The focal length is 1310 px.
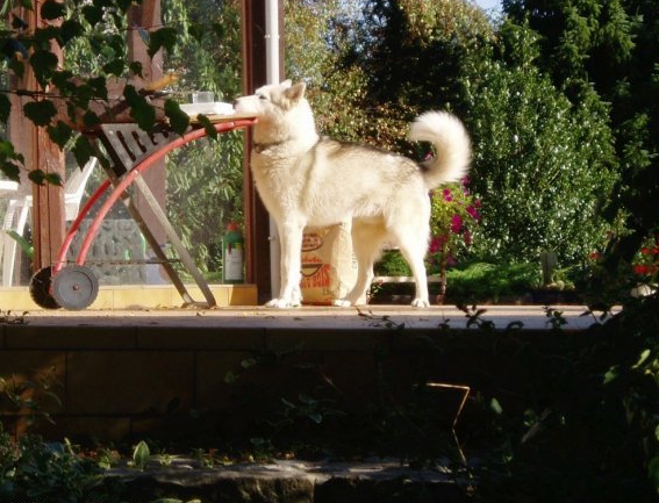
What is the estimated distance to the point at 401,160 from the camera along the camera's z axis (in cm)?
724

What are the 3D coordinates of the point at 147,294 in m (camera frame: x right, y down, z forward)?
(-1.09, 0.26, 7.87)

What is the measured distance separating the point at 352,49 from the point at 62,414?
48.0 ft

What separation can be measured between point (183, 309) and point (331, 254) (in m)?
1.67

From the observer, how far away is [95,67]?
720 centimetres

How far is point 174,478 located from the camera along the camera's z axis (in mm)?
3034

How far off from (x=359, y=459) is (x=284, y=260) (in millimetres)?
3668

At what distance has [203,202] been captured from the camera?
8321 millimetres

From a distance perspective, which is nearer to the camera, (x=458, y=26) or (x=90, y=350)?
(x=90, y=350)

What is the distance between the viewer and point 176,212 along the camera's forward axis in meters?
8.14

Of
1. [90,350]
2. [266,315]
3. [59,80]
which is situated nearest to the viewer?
[59,80]

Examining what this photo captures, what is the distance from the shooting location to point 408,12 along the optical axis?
1759cm

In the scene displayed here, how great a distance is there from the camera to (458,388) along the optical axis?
10.8ft

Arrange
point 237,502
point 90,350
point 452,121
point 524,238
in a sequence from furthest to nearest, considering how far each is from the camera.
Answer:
point 524,238
point 452,121
point 90,350
point 237,502

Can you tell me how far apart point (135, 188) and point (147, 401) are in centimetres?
428

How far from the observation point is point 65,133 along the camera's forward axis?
8.39 feet

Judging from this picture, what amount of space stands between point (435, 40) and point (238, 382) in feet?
47.5

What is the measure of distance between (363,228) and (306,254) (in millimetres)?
789

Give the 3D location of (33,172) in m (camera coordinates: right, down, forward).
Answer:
(-0.60, -0.16, 2.65)

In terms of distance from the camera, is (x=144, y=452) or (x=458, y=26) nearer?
(x=144, y=452)

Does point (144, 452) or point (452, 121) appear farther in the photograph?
point (452, 121)

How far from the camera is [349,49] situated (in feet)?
58.0

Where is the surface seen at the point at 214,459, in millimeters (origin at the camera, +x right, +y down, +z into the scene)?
(-286, 518, 3269)
